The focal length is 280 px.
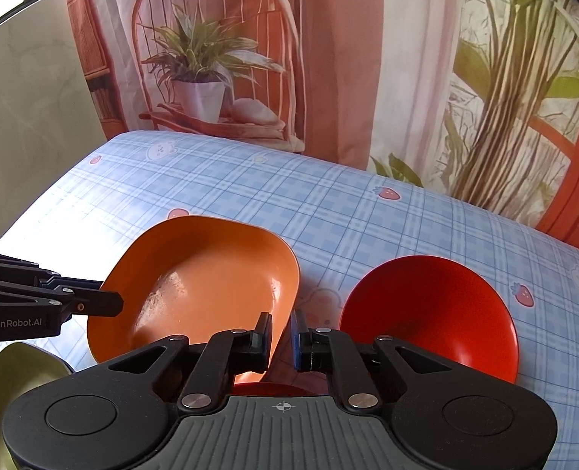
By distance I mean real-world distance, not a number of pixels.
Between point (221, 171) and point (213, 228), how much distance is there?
0.514ft

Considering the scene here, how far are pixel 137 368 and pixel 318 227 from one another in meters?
0.221

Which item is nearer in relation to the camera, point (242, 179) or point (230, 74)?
point (242, 179)

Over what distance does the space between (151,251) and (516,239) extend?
378 mm

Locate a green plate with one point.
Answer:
[17, 381]

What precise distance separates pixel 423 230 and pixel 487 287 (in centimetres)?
11.6

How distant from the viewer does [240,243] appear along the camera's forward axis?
21.0cm

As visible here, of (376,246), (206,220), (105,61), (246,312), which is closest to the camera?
(246,312)

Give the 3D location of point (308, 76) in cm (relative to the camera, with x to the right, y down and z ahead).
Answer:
(3.0, -23.8, 37.9)

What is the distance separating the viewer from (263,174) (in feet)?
1.105

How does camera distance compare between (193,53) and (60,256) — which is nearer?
(60,256)

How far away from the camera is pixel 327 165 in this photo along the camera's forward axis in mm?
361

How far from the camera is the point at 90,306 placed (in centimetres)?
15.0

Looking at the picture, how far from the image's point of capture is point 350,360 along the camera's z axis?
0.074 meters

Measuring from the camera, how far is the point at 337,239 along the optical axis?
0.260 m

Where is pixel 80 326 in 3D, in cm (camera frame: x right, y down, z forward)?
(-19.1, 8.1, 19.7)

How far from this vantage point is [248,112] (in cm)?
47.4

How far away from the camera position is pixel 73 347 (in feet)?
0.598
